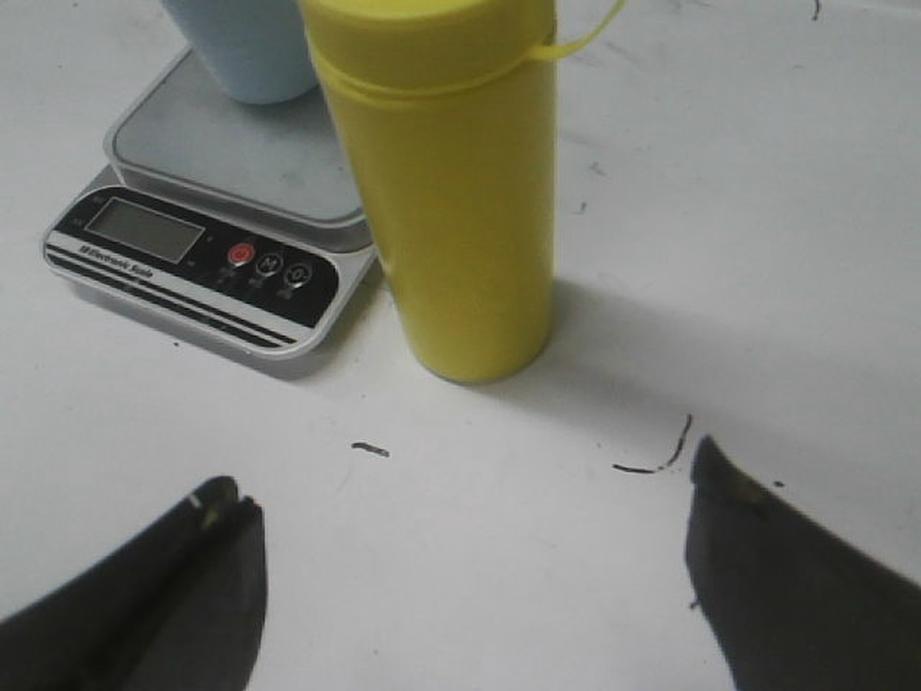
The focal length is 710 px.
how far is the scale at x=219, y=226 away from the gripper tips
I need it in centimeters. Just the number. 24.0
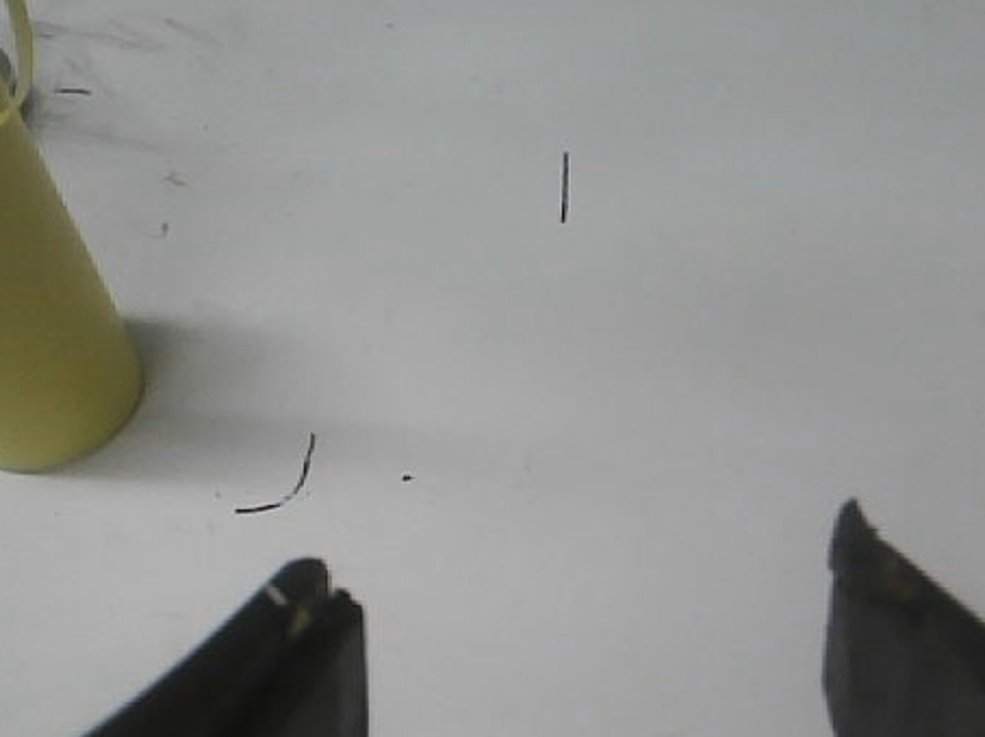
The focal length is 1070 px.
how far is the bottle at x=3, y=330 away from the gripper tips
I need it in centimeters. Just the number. 24.5
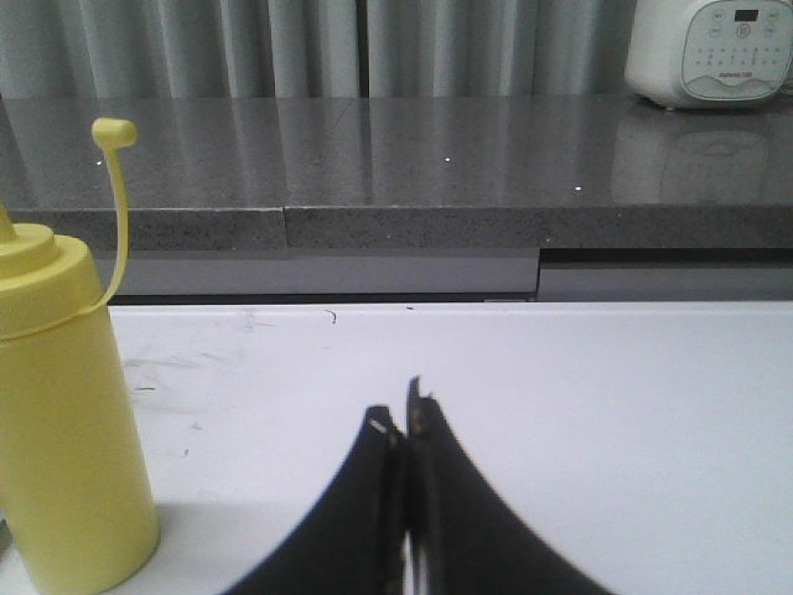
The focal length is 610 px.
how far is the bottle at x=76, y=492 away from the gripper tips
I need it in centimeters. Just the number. 21.6
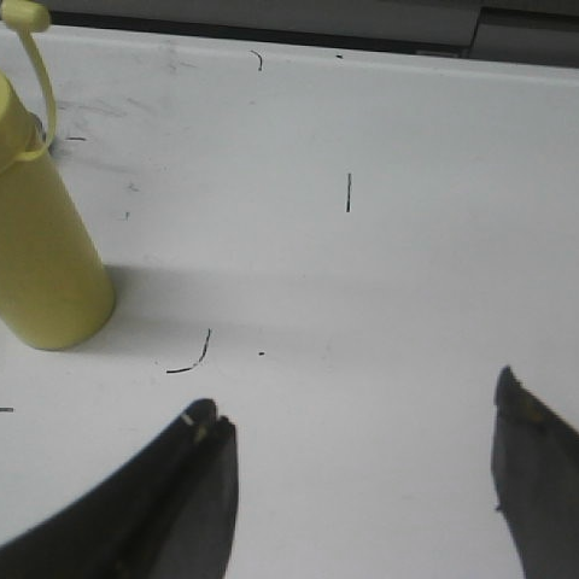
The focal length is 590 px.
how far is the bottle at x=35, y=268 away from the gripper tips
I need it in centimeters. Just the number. 24.2
